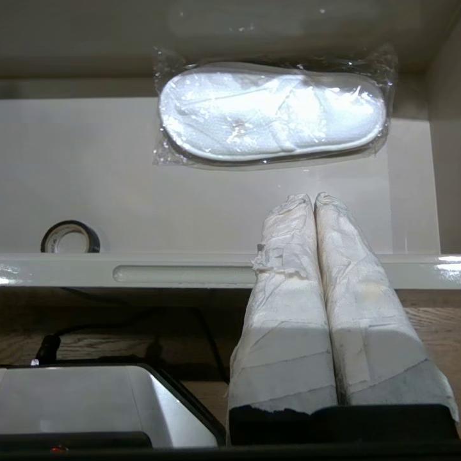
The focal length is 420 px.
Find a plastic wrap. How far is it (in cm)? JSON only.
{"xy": [253, 111], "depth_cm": 50.0}
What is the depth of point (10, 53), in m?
0.50
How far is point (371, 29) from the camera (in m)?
0.46
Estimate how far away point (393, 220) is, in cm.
50.4
